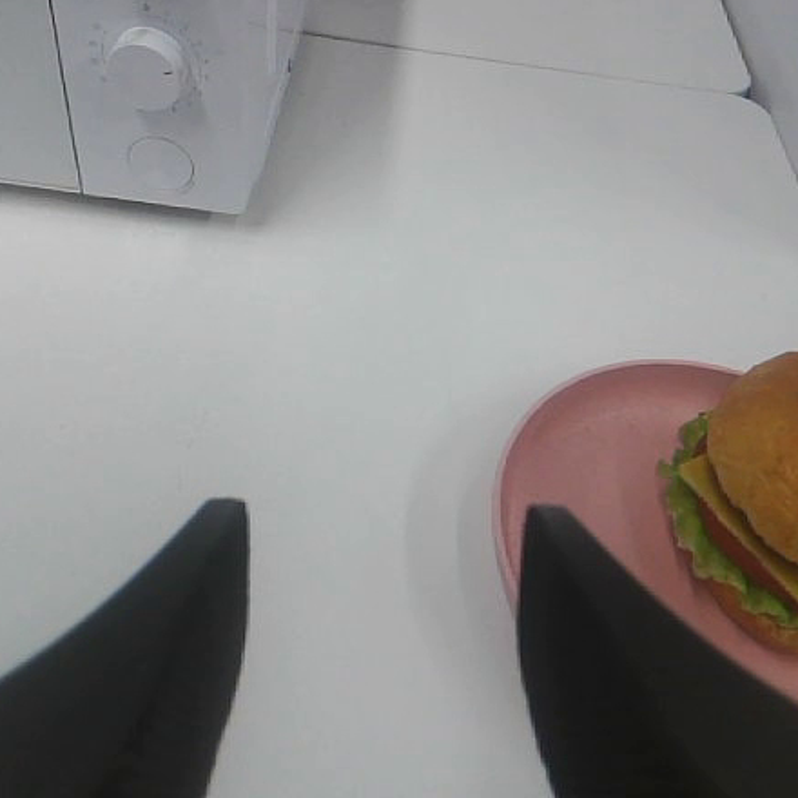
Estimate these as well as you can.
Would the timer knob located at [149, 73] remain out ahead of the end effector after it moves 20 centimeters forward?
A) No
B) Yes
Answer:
B
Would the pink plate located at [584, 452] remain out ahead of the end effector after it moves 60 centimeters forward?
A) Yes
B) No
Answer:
B
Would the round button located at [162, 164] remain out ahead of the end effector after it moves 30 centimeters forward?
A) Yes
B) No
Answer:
A
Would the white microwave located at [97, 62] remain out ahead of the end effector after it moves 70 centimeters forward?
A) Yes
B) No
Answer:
B
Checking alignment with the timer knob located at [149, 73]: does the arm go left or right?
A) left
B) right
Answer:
A
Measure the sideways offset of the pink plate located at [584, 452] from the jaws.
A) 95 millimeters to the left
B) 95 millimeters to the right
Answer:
B
